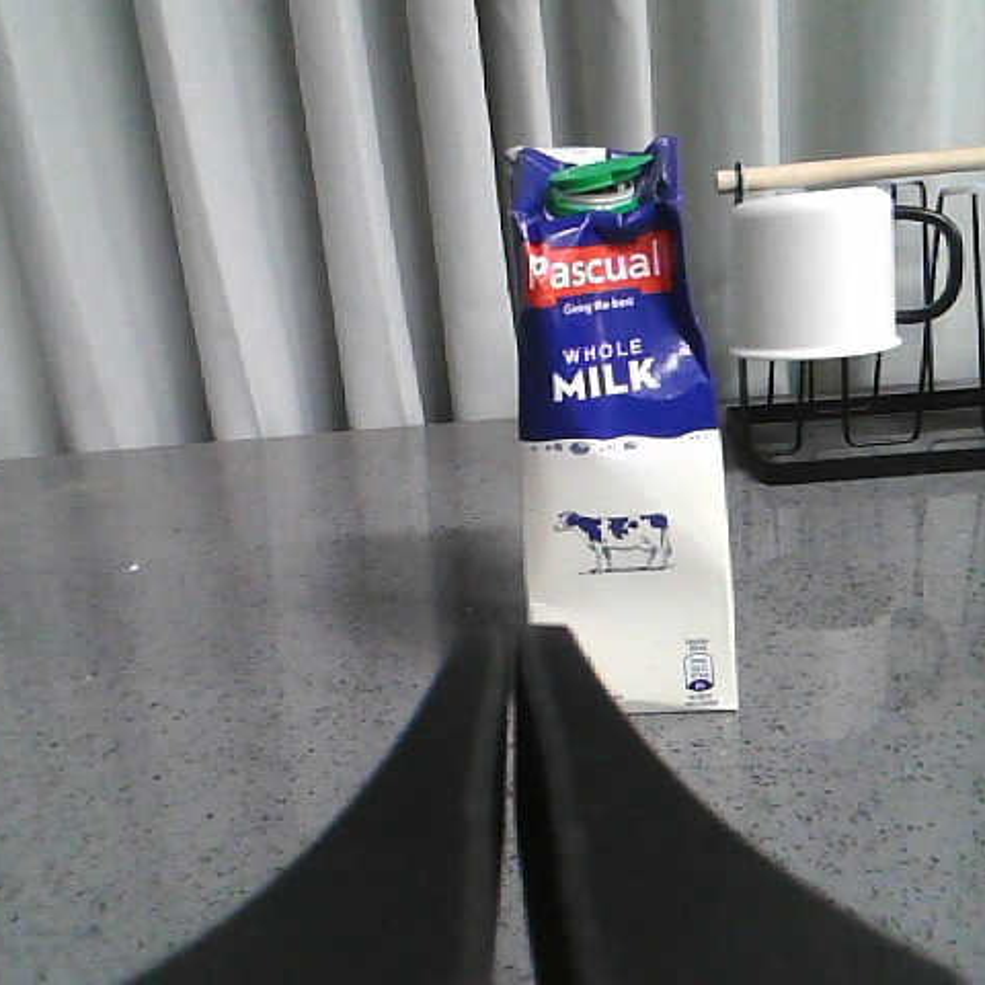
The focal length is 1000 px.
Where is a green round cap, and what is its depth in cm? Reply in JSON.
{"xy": [596, 177], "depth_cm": 32.1}
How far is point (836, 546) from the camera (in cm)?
49.5
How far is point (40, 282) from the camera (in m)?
0.753
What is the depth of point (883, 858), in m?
0.284
